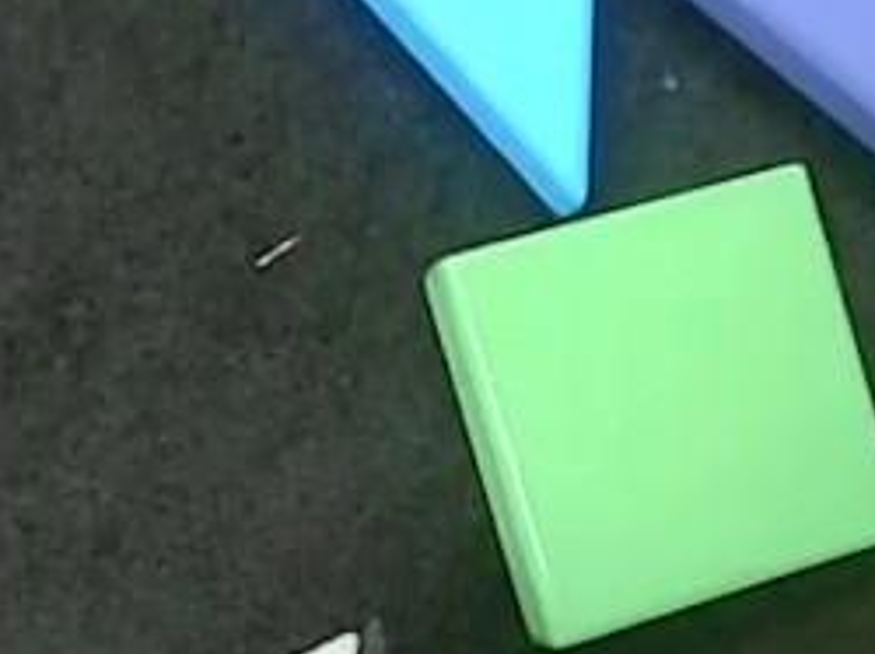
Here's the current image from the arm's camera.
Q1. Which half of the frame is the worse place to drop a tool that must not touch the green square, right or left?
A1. Right

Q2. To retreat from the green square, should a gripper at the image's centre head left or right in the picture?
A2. Left

